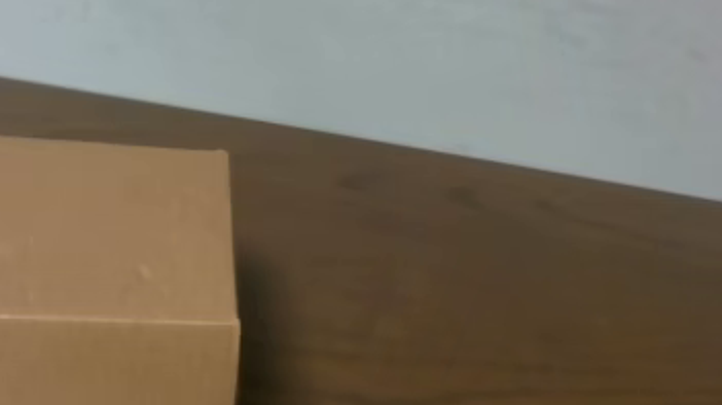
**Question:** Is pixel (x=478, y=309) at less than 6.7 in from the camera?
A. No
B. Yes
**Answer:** A

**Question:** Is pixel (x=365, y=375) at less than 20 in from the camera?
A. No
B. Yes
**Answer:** B

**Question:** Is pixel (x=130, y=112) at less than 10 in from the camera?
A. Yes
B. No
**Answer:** B

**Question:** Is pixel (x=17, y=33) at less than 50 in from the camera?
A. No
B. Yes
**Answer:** B

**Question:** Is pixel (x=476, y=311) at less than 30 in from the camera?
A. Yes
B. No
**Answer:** A

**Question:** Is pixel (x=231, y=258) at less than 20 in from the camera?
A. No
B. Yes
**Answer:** B

